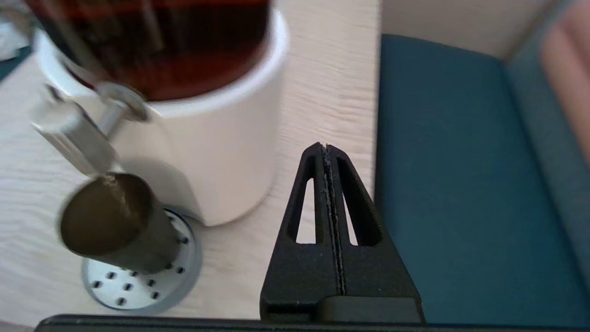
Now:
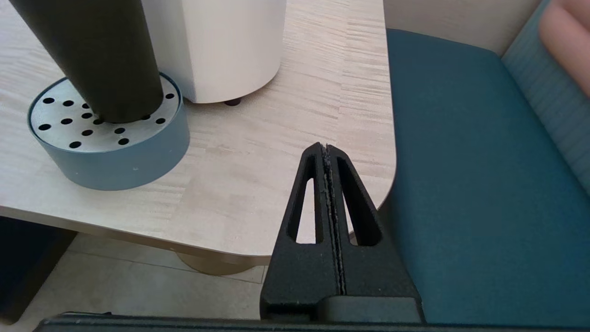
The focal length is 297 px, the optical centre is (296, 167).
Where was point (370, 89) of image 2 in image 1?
hidden
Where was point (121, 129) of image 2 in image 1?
[152, 281]
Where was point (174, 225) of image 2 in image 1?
out of view
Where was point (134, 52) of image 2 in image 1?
[160, 246]
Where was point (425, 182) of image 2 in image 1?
[410, 218]
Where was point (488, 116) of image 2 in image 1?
[478, 143]
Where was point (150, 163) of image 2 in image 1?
[174, 299]
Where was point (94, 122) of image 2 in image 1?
[130, 275]
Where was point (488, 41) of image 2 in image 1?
[492, 48]
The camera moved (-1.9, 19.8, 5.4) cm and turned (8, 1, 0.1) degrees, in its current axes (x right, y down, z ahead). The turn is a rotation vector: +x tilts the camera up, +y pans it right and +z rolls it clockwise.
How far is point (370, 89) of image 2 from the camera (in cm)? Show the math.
Same point in image 1: hidden, so can't triangulate
Estimated depth ~ 39.0 cm
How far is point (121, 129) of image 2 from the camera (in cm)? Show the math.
Same point in image 1: (152, 281)
Lens distortion: small
With the camera's turn undone = (152, 281) rotated by (-8, -1, -0.1) degrees = (136, 333)
Disparity in y = 333 - 129 = 204 px
Pixels from centre = 333 - 167 = 166 px
Depth = (focal length * move down - pixels from centre * move ahead) / disparity = (297 * 19.8 - 166 * 5.4) / 204 = (5880.6 - 896.4) / 204 = 4984.2 / 204 = 24.4 cm
